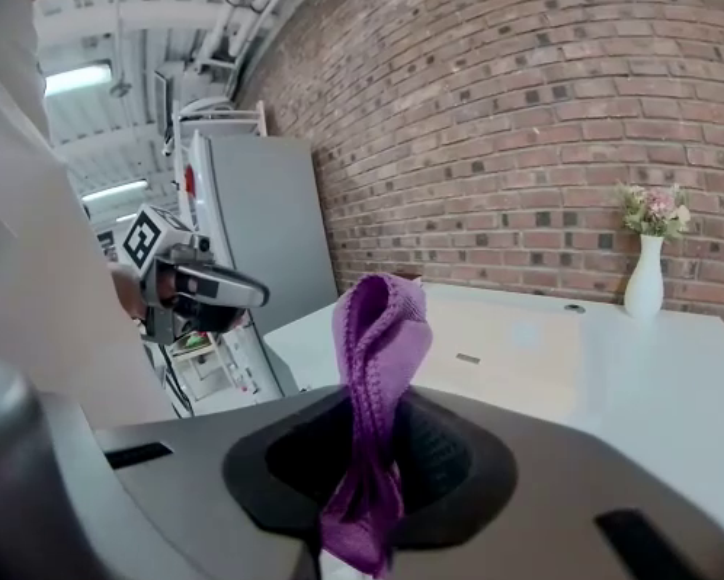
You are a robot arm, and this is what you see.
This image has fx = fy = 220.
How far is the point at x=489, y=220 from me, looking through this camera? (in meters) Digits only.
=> 0.626
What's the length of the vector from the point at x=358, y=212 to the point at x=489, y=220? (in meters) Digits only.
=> 0.622
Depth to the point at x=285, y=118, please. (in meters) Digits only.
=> 1.211
